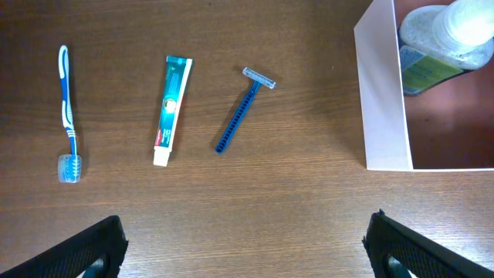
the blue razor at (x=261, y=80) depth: 320 millimetres.
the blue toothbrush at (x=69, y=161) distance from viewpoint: 319 millimetres.
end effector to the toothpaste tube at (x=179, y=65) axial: 271 millimetres.
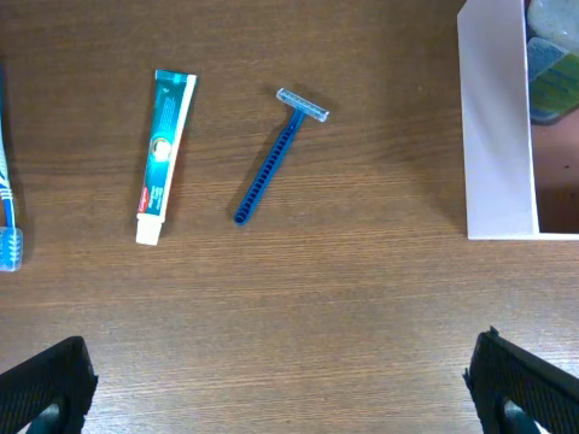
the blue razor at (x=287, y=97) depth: 316 millimetres.
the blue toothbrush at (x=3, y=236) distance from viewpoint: 316 millimetres.
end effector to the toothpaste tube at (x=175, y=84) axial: 271 millimetres.
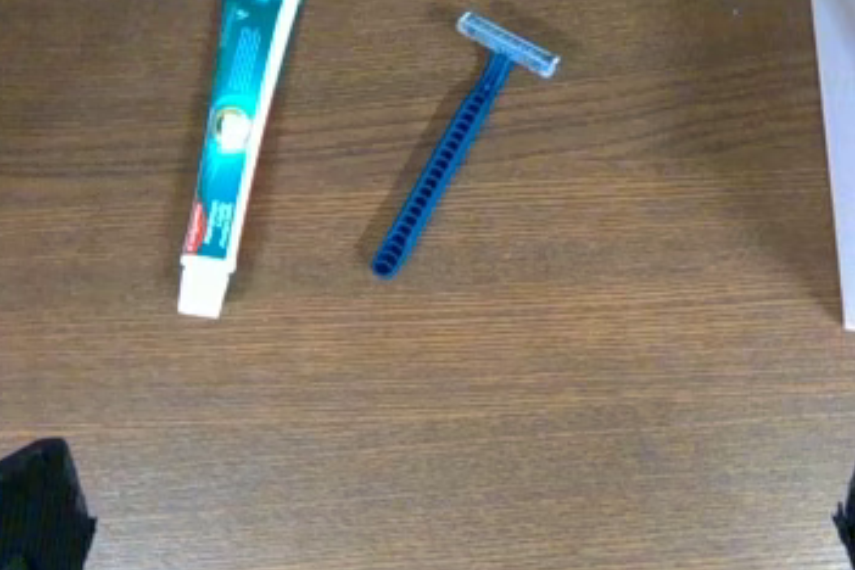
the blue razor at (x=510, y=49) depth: 324 millimetres.
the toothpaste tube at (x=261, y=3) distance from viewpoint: 339 millimetres.
